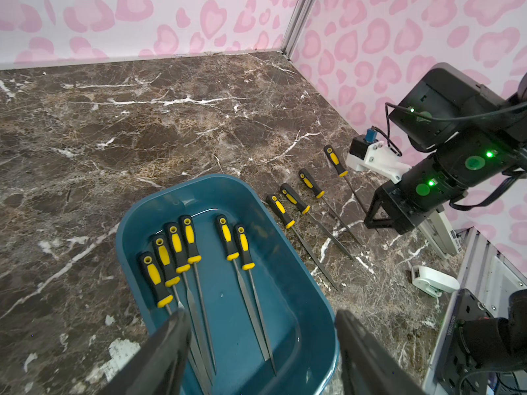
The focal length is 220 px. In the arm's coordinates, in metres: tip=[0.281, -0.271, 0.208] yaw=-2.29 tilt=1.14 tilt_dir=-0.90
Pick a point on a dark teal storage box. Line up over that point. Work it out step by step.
Dark teal storage box: at (296, 307)
Spot straight below the gripper: (196, 351)
Gap right in the image ≈ 0.118 m
Gap up in the image ≈ 0.046 m
Image right, in the arm's axes = (cos(yaw), sin(yaw)) = (cos(-2.29), sin(-2.29)) = (-0.659, -0.752)
Image up, in the arm's axes = (-sin(yaw), cos(yaw)) = (0.752, -0.659)
Move = gap right × image right + gap up × image up = 0.118 × (-0.659, -0.752) + 0.046 × (0.752, -0.659) = (-0.043, -0.119) m
Goal = tip + move = (0.281, -0.271) + (-0.043, -0.119) = (0.238, -0.390) m
Length of the move = √((-0.043)² + (-0.119)²) = 0.127 m
Lined up already (within 0.02 m)? 0.127 ≥ 0.02, so no
